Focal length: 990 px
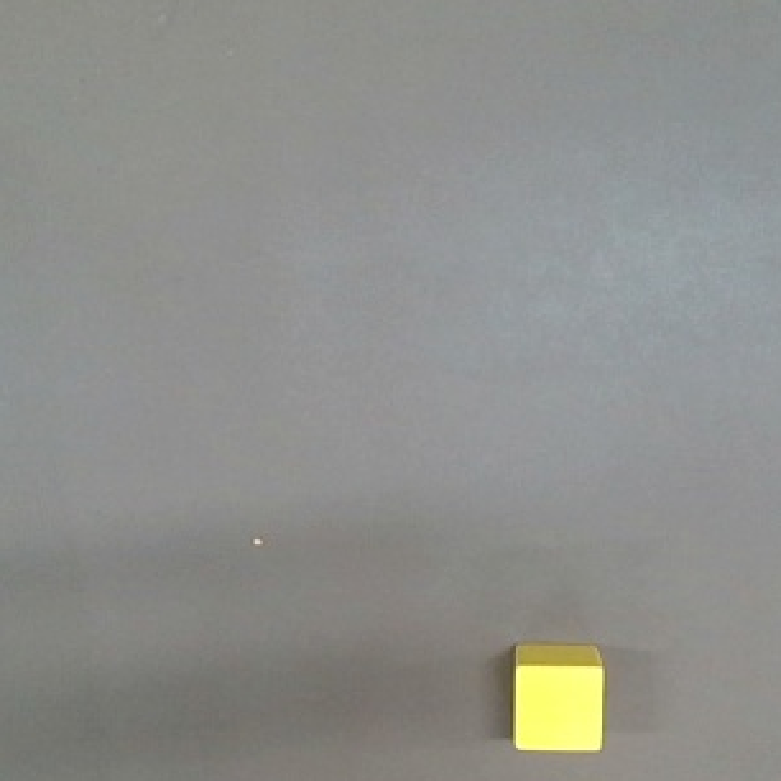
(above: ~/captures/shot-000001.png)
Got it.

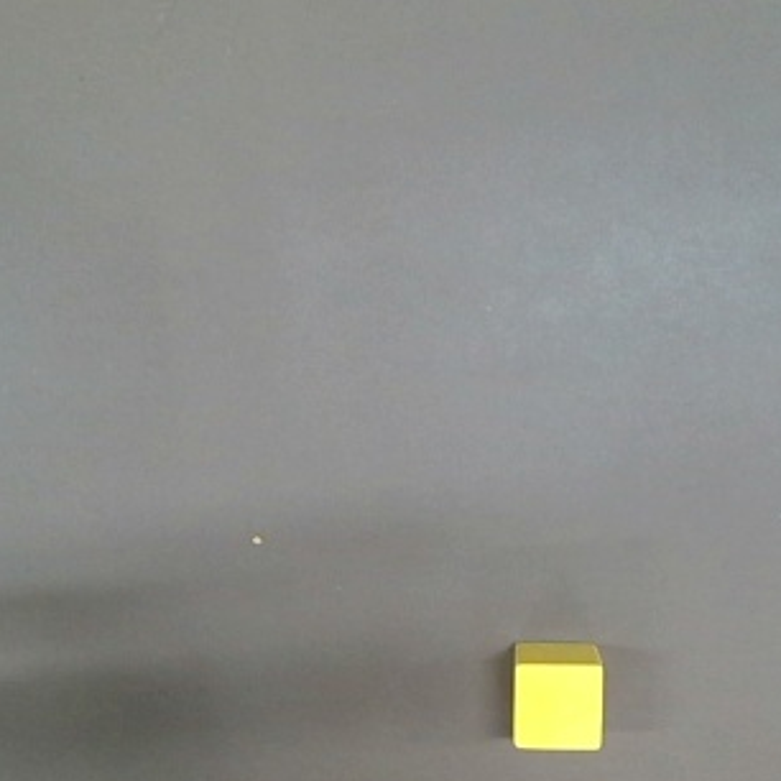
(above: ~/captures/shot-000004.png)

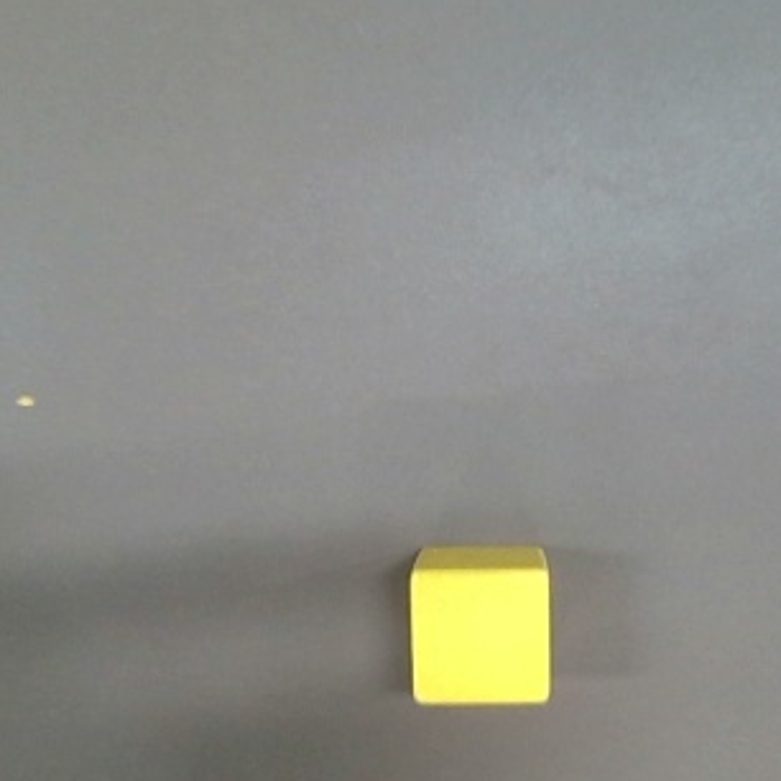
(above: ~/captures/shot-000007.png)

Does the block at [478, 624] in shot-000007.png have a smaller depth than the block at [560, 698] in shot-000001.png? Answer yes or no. Yes
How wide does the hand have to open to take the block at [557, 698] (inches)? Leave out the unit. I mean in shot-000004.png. 2.0
